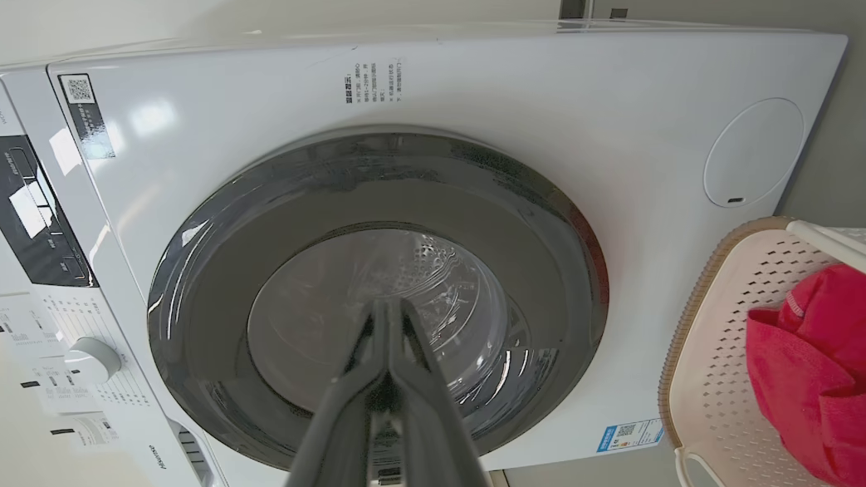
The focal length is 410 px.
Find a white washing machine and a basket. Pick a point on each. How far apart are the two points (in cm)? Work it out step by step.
White washing machine: at (504, 172), depth ≈ 37.1 cm
Basket: at (777, 248), depth ≈ 39.8 cm
Offset in the image plane ≈ 29.6 cm
Depth offset = 39.8 - 37.1 = 2.7 cm
Distance = √(offset in the image plane² + depth offset²) = √(29.6² + 2.7²) = 29.7 cm
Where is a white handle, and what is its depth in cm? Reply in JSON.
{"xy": [685, 455], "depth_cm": 48.2}
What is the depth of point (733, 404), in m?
0.502
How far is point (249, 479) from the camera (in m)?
0.667
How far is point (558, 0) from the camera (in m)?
0.822
